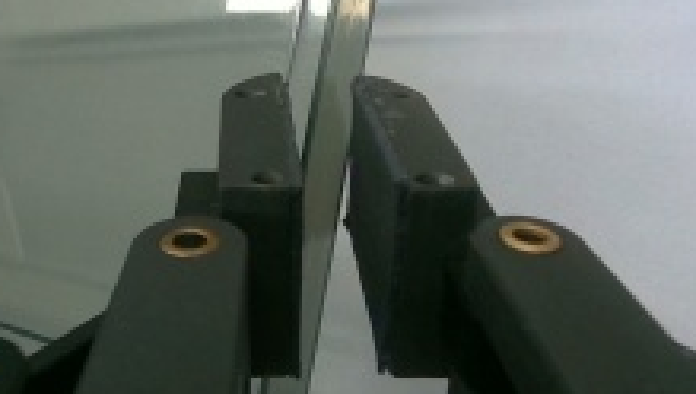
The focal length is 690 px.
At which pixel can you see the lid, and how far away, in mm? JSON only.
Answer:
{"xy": [90, 90], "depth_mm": 156}

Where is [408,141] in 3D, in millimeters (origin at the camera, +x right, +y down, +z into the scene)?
(7, -7, 85)

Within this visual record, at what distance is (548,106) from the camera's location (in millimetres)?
146

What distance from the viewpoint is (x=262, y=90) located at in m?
0.098

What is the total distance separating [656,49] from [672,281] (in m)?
0.049

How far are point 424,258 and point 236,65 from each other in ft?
0.223

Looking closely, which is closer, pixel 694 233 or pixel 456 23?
pixel 694 233

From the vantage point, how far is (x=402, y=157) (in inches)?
3.18

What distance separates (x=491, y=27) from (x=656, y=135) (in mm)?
46

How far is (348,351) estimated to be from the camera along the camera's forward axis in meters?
0.138

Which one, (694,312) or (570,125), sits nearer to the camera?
(694,312)

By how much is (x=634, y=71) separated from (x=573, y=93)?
0.039 feet

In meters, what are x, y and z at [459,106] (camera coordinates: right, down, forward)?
(0.024, -0.020, 0.155)

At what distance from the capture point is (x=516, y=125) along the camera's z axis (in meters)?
0.147

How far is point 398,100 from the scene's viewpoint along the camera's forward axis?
0.097 m

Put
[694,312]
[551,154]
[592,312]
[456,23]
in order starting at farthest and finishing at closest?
[456,23]
[551,154]
[694,312]
[592,312]

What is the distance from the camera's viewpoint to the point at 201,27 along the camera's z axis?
0.451ft

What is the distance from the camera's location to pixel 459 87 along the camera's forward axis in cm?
15.8
